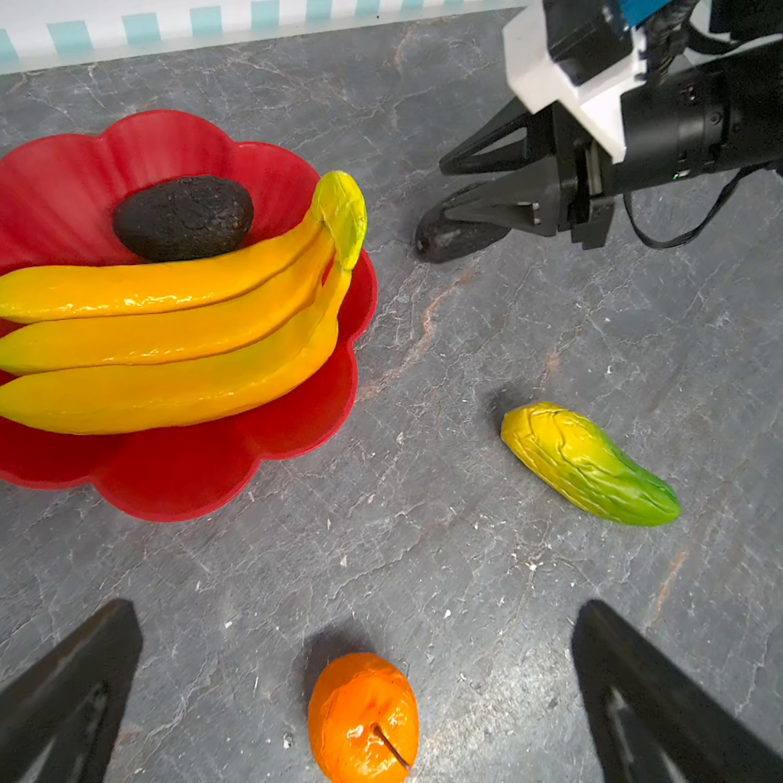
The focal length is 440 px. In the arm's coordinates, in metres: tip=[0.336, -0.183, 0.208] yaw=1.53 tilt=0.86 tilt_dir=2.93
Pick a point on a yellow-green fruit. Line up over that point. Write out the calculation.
Yellow-green fruit: at (557, 442)
Spot straight below the gripper: (284, 587)
Error right in the picture ≈ 0.177 m
Error up in the picture ≈ 0.084 m
Picture right, in the arm's axes = (cos(yaw), sin(yaw)) = (cos(1.53), sin(1.53)) = (0.041, 0.999)
Picture up, in the arm's axes = (-sin(yaw), cos(yaw)) = (-0.999, 0.041)
Move = error right × picture right + error up × picture up = 0.177 × (0.041, 0.999) + 0.084 × (-0.999, 0.041) = (-0.077, 0.180) m
New position = tip + move = (0.336, -0.183) + (-0.077, 0.180) = (0.259, -0.003) m
Distance to move = √((-0.077)² + 0.180²) = 0.196 m
Lined up already (within 0.02 m)? 0.196 ≥ 0.02, so no
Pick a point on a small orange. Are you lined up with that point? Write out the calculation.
Small orange: at (361, 710)
Spot straight below the gripper: (284, 587)
Error right in the picture ≈ 0.040 m
Error up in the picture ≈ -0.053 m
Picture right, in the arm's axes = (cos(yaw), sin(yaw)) = (cos(1.53), sin(1.53)) = (0.041, 0.999)
Picture up, in the arm's axes = (-sin(yaw), cos(yaw)) = (-0.999, 0.041)
Move = error right × picture right + error up × picture up = 0.040 × (0.041, 0.999) + (-0.053) × (-0.999, 0.041) = (0.055, 0.038) m
New position = tip + move = (0.336, -0.183) + (0.055, 0.038) = (0.391, -0.145) m
Distance to move = √(0.055² + 0.038²) = 0.067 m
Lined up (within 0.02 m)? 0.067 ≥ 0.02, so no
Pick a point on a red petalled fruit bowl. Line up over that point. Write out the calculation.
Red petalled fruit bowl: at (166, 474)
Spot straight below the gripper: (284, 587)
Error right in the picture ≈ -0.071 m
Error up in the picture ≈ 0.057 m
Picture right, in the arm's axes = (cos(yaw), sin(yaw)) = (cos(1.53), sin(1.53)) = (0.041, 0.999)
Picture up, in the arm's axes = (-sin(yaw), cos(yaw)) = (-0.999, 0.041)
Move = error right × picture right + error up × picture up = -0.071 × (0.041, 0.999) + 0.057 × (-0.999, 0.041) = (-0.060, -0.069) m
New position = tip + move = (0.336, -0.183) + (-0.060, -0.069) = (0.276, -0.252) m
Distance to move = √((-0.060)² + (-0.069)²) = 0.091 m
Lined up already (within 0.02 m)? 0.091 ≥ 0.02, so no
